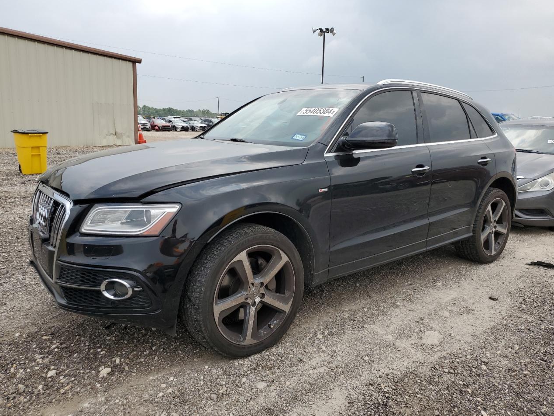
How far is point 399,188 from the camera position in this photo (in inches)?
127

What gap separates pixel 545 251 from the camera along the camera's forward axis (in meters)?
4.88

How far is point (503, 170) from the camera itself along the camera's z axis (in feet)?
14.1

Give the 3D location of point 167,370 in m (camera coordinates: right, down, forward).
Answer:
(-0.62, 0.92, 2.42)

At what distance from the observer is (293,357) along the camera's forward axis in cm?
258

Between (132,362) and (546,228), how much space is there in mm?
5942

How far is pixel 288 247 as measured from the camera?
2.58 metres

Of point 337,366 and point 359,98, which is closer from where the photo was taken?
point 337,366

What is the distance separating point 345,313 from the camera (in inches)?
125

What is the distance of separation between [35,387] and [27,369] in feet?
0.63

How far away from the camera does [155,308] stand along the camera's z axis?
219 centimetres

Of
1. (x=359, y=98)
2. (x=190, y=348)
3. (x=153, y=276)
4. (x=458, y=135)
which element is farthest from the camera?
(x=458, y=135)

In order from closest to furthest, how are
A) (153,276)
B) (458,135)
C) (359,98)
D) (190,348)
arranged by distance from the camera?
(153,276)
(190,348)
(359,98)
(458,135)

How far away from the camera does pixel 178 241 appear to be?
2165 millimetres

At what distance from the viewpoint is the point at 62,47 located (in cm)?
1528

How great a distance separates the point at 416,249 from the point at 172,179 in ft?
7.16

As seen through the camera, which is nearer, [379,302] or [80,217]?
[80,217]

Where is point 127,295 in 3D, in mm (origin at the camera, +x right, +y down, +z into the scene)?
(-754, 439, 2148)

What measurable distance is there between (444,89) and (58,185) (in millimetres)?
3392

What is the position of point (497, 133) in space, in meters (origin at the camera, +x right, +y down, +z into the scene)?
(2.29, -0.77, 4.44)

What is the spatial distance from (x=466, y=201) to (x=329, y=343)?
81.0 inches

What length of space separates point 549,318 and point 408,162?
1.55m

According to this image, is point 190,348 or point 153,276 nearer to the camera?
point 153,276
